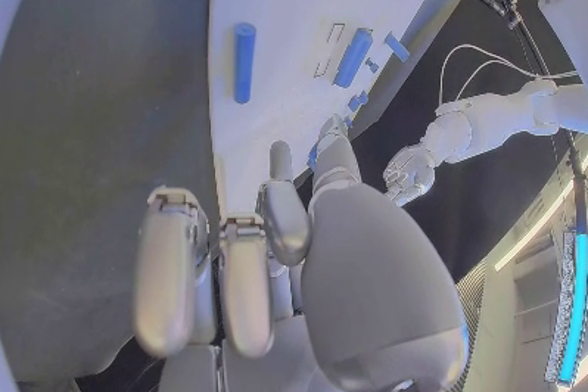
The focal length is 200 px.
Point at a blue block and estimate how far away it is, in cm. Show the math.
Position in the image: (354, 56)
Edge pixels: (339, 86), (367, 30)
Size in pixels = sqrt((367 - 339)**2 + (86 - 30)**2) = 63 px
Real size ~ 6.4 cm
Distance = focal length * real size / size in pixels = 200 * 6.4 / 63 = 20.3 cm
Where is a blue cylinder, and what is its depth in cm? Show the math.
Position in the image: (243, 62)
Edge pixels: (245, 22), (245, 102)
Size in pixels = 102 - 22 = 80 px
Real size ~ 4.9 cm
Distance = focal length * real size / size in pixels = 200 * 4.9 / 80 = 12.3 cm
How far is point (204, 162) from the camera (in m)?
0.18
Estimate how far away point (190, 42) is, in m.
0.09
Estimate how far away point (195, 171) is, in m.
0.17
